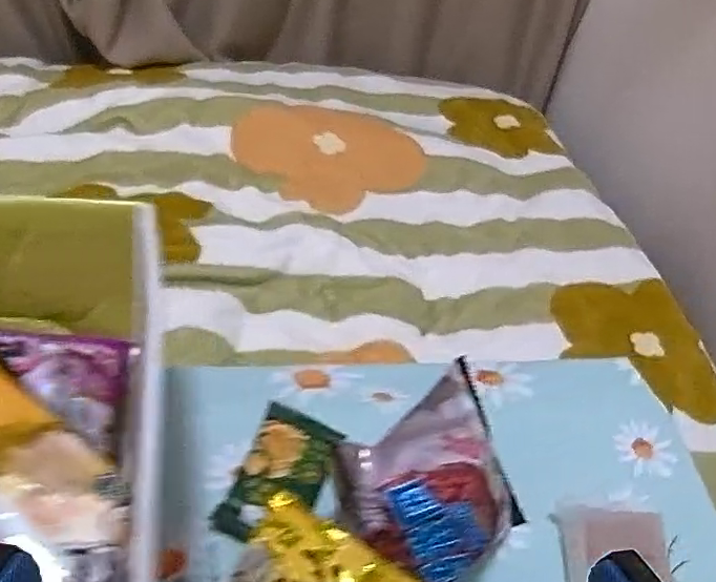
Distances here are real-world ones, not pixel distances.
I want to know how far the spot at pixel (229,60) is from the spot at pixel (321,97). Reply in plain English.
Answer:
Straight-line distance, the spot at pixel (229,60) to the spot at pixel (321,97): 9.2 in.
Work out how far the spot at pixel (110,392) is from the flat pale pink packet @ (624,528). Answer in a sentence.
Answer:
The 3D distance between the spot at pixel (110,392) and the flat pale pink packet @ (624,528) comes to 12.4 in.
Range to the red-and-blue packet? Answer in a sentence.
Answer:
The red-and-blue packet is at a depth of 11.8 in.
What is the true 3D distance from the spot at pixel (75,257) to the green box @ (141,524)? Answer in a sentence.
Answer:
The actual distance between the spot at pixel (75,257) and the green box @ (141,524) is close to 8.3 in.
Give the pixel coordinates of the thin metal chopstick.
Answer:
I can't find the thin metal chopstick in this picture.
